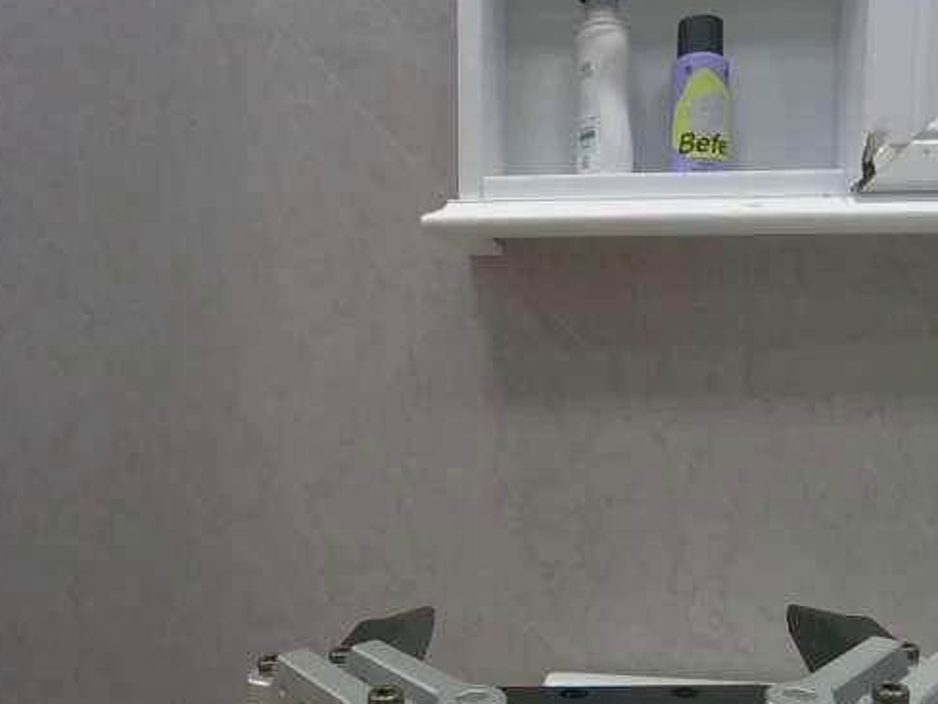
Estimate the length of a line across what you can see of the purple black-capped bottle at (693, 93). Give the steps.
Actual size ≈ 4.2 cm
Opposite edges: (672, 93), (729, 93)
Size in the image = 729 − 672 = 57 px
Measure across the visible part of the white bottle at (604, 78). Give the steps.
Actual size ≈ 3.7 cm
Opposite edges: (580, 78), (628, 78)
Size in the image = 628 − 580 = 48 px
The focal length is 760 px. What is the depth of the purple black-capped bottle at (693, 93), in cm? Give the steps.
Distance from the camera = focal length × actual size ÷ size in the image = 760 × 4.2 ÷ 57 = 56.0 cm
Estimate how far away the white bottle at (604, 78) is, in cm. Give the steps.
Distance from the camera = focal length × actual size ÷ size in the image = 760 × 3.7 ÷ 48 = 58.6 cm
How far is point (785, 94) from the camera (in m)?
0.602
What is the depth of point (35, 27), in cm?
67.4
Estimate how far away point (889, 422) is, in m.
0.618
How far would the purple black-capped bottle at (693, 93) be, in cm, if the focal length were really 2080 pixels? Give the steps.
Distance from the camera = focal length × actual size ÷ size in the image = 2080 × 4.2 ÷ 57 = 153.3 cm
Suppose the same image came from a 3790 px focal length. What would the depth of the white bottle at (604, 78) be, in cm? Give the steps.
Distance from the camera = focal length × actual size ÷ size in the image = 3790 × 3.7 ÷ 48 = 292.1 cm
